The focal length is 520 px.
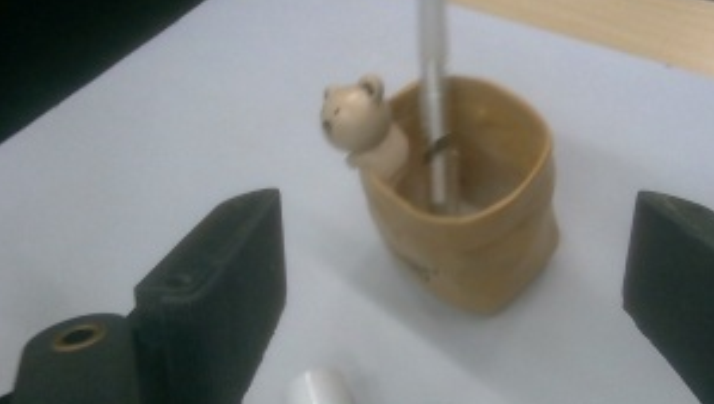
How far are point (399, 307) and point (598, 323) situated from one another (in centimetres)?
8.8

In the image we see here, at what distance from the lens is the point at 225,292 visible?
7.3cm

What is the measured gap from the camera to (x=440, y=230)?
0.590 feet

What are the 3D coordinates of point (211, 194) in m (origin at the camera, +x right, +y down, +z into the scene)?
(-0.090, -0.005, 0.334)

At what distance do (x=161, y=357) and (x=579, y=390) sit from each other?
0.182 meters

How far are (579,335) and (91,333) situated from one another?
19.6cm

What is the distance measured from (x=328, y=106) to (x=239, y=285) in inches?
4.79

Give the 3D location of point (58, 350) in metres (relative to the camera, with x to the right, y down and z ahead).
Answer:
(-0.035, 0.017, 0.065)

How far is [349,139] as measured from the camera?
0.191 meters

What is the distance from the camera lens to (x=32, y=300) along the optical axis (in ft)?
1.062

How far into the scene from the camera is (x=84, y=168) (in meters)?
0.389

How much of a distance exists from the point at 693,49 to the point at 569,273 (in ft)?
0.645

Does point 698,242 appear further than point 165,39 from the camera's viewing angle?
No

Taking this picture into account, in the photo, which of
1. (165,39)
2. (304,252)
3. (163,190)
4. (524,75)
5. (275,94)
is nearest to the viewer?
(304,252)

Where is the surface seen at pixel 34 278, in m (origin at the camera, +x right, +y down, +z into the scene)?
(-0.193, 0.046, 0.334)

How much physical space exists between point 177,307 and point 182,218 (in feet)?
0.906

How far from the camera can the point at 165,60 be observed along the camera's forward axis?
0.452 m

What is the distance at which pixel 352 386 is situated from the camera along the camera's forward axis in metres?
0.231

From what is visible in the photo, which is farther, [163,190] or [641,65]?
[163,190]

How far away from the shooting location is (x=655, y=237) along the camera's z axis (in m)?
0.084

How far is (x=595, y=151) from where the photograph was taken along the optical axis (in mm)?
264

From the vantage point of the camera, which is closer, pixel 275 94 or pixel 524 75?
pixel 524 75

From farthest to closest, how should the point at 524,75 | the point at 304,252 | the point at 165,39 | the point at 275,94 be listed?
the point at 165,39, the point at 275,94, the point at 524,75, the point at 304,252
